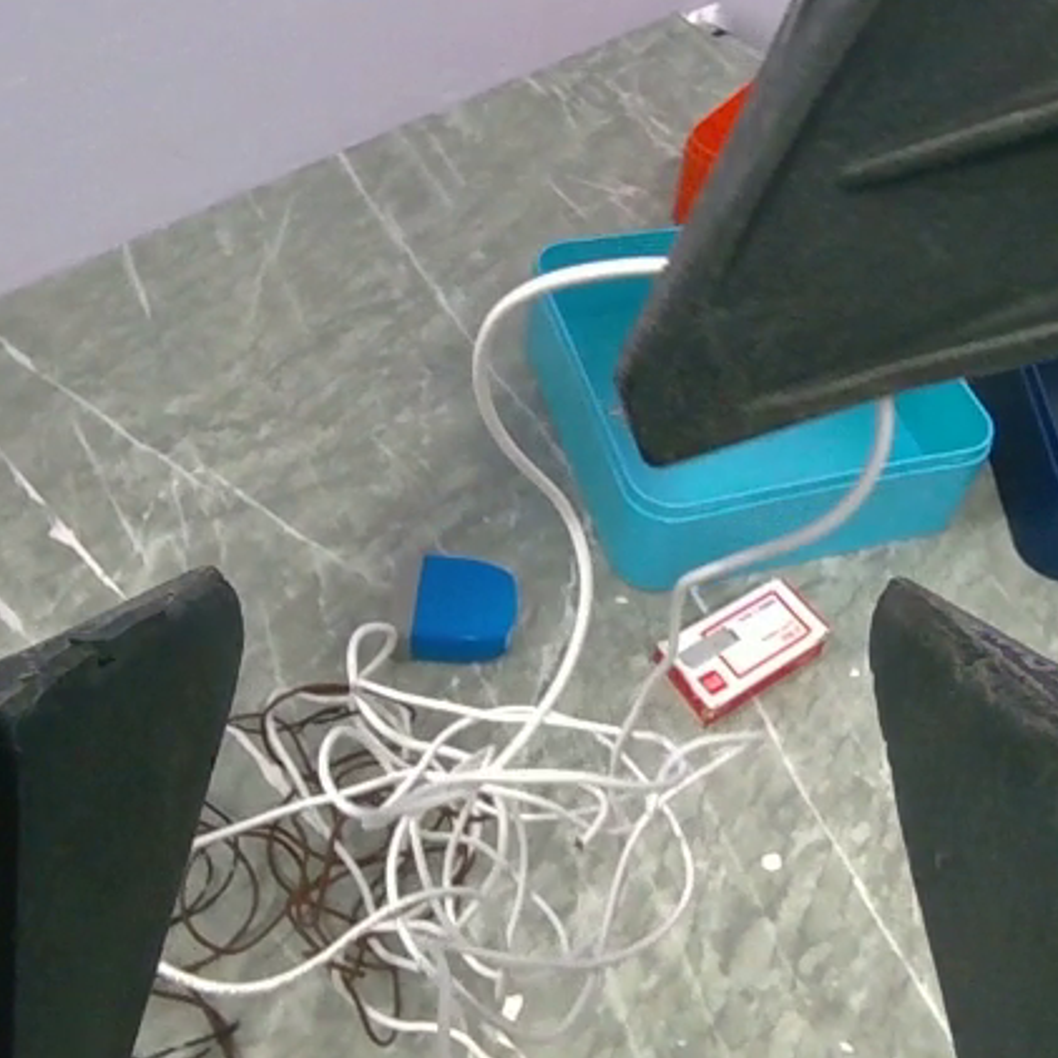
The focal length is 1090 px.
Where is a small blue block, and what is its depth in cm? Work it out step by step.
Pixel: (461, 621)
Edge pixels: (456, 661), (470, 559)
Size in the image = √((470 − 456)² + (661 − 559)²) = 103 px
Actual size ≈ 4.4 cm
Distance from the camera = focal length × actual size ÷ size in the image = 1090 × 4.4 ÷ 103 = 46.6 cm
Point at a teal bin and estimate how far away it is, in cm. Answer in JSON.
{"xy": [682, 513], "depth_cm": 45.9}
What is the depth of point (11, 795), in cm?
9.2
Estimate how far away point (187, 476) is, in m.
0.512
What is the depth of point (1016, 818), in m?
0.098
